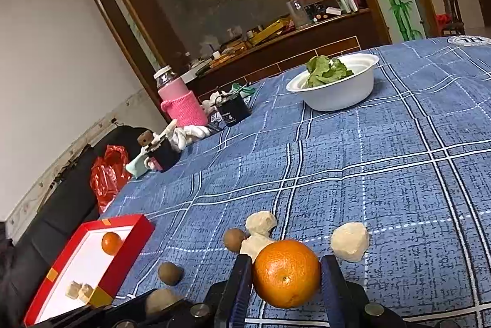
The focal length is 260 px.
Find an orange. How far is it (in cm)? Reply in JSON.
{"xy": [285, 270], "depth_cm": 10.8}
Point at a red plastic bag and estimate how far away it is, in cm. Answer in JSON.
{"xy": [110, 174], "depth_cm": 79.7}
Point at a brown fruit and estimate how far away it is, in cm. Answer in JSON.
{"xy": [232, 239], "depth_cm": 19.2}
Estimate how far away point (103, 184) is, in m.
0.796
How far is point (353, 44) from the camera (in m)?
0.881
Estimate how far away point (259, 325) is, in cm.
14.2
